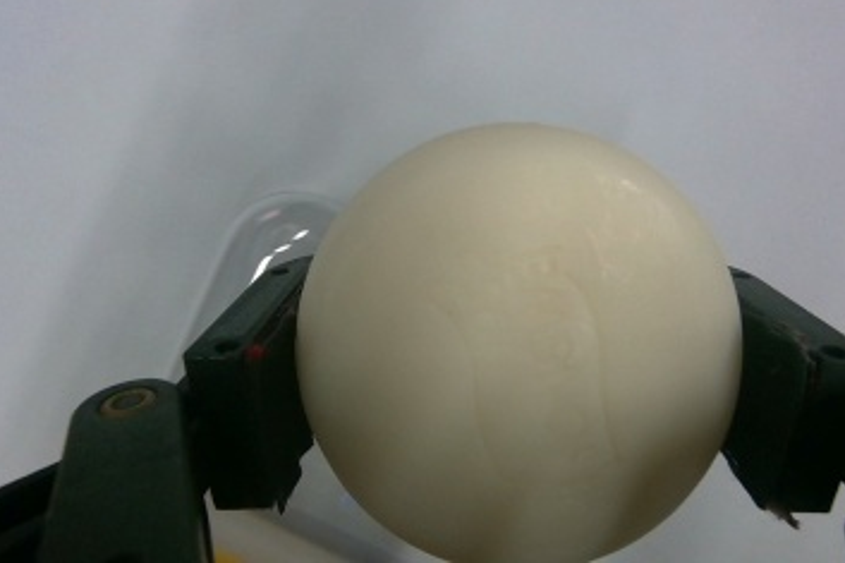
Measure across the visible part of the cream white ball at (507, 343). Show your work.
Actual size ≈ 6.6 cm
Opposite edges: (298, 343), (738, 343)
Apparent size = 738 - 298 = 440 px
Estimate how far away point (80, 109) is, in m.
0.16
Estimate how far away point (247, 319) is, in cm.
7.8
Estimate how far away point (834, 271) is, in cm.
16.1
